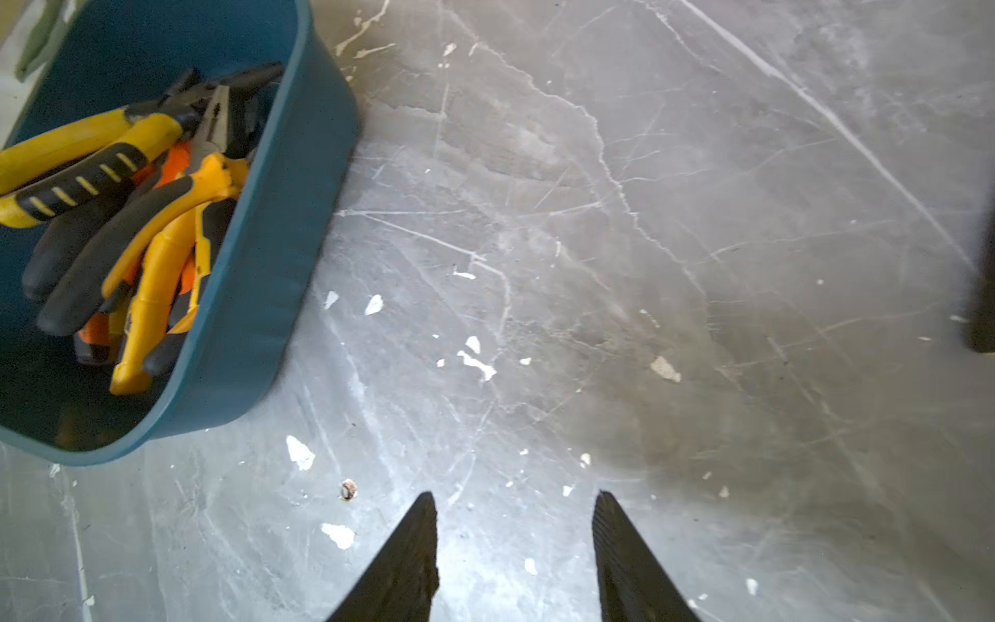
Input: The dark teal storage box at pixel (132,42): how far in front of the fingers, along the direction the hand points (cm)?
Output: roughly 20.3 cm
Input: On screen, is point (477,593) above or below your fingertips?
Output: below
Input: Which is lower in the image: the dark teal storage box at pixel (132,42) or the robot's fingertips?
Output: the robot's fingertips
